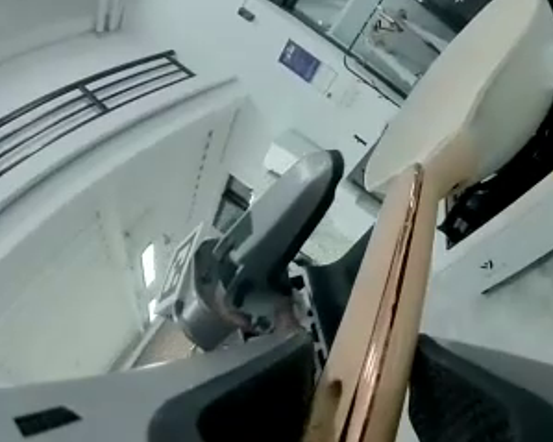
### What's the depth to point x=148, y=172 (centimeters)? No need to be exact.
~317 centimeters.

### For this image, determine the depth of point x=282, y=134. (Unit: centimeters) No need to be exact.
~320 centimeters.

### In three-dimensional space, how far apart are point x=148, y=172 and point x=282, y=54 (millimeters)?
~1934 millimeters.

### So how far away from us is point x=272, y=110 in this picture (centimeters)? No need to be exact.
~329 centimeters.

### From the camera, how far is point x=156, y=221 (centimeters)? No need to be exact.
~414 centimeters.

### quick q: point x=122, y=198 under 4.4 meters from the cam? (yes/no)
Yes.

